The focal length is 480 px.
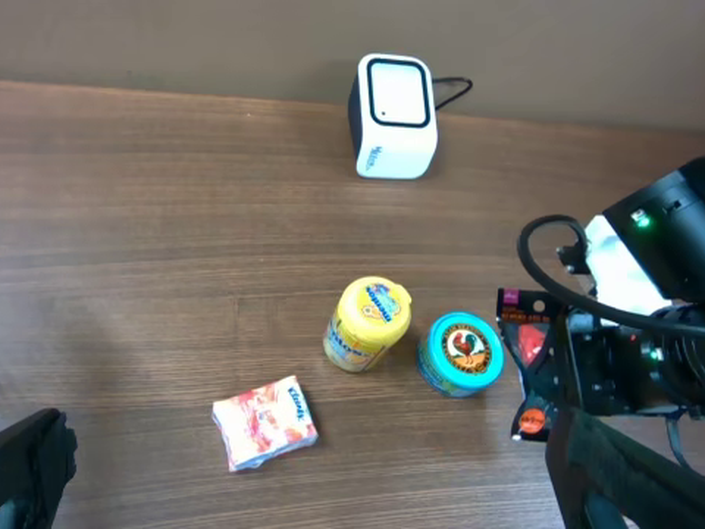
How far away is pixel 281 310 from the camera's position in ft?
1.49

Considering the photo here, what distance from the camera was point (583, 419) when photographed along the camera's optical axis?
0.09 meters

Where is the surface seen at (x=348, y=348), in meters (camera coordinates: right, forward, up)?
(-0.004, 0.394, -0.070)

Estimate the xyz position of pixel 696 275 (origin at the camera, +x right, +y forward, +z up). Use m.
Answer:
(0.167, 0.246, -0.005)

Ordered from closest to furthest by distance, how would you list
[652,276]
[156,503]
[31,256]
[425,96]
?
[652,276], [156,503], [31,256], [425,96]

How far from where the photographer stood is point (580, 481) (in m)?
0.09

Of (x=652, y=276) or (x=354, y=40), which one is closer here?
(x=652, y=276)

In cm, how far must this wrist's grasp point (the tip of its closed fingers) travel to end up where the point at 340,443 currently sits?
33.2

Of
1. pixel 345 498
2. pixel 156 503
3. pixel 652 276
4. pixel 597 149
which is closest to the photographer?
pixel 652 276

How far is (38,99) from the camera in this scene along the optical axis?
0.51 meters

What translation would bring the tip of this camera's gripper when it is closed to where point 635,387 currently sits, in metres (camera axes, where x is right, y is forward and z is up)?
(0.179, 0.206, -0.040)

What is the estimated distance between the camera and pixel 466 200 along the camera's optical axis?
590mm

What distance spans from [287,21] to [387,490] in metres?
0.49

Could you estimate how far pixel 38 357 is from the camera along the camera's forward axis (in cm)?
37.4

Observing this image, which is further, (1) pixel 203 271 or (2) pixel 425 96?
(2) pixel 425 96

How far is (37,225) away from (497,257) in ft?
1.58

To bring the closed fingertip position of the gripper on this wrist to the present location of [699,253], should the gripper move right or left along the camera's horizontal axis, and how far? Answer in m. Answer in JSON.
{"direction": "right", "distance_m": 0.176}

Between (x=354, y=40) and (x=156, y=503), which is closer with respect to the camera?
(x=156, y=503)

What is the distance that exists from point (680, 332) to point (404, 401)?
23.7cm

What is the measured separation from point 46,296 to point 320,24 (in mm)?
410

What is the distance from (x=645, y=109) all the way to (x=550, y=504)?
602mm

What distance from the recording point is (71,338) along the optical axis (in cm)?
38.8

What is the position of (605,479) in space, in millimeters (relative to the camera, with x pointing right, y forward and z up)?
(41, 80, -35)

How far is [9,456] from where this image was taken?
71 mm

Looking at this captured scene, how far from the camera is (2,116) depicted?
0.48 meters

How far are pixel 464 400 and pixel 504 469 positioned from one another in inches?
2.59

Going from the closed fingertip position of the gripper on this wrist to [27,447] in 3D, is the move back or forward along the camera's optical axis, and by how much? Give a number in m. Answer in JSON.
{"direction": "back", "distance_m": 0.019}
